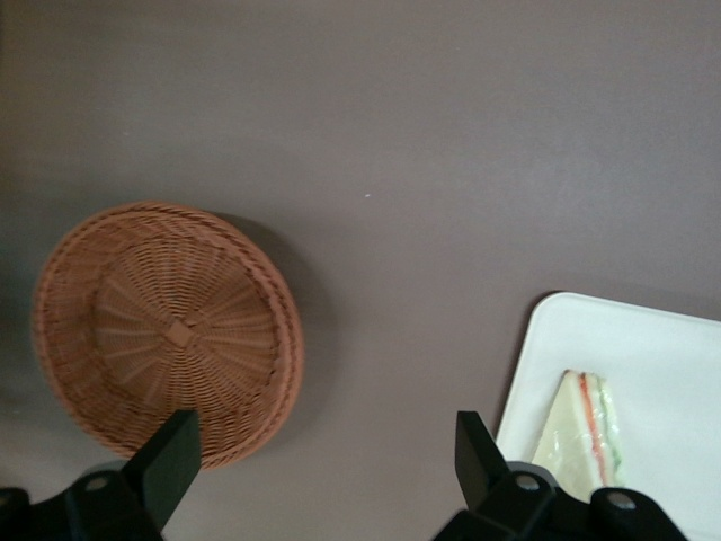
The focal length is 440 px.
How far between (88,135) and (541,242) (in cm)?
49.3

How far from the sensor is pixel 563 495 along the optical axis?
10.7 centimetres

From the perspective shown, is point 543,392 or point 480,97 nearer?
point 480,97

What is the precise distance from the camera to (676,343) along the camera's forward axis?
45.6 centimetres

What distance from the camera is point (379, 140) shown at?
17.39 inches

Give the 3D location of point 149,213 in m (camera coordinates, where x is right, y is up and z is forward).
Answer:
(-0.207, 0.061, 0.420)

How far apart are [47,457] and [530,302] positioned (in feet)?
2.040

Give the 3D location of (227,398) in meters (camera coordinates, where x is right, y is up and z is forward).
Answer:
(-0.156, -0.139, 0.497)

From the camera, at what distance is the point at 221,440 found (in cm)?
48.3

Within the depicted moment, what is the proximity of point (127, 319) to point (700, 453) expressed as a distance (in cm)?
65.4

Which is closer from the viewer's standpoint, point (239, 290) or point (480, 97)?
point (480, 97)

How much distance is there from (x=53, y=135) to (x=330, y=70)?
0.309m

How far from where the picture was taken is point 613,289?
0.452m

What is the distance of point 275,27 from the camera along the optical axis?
42.9cm

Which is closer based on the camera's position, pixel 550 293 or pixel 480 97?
pixel 480 97

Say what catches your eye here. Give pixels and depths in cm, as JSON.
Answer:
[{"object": "sandwich", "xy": [587, 423], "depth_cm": 45.4}, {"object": "basket", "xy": [169, 326], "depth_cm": 48.8}]

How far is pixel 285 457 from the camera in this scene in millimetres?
525

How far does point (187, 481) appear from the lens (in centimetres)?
13.6
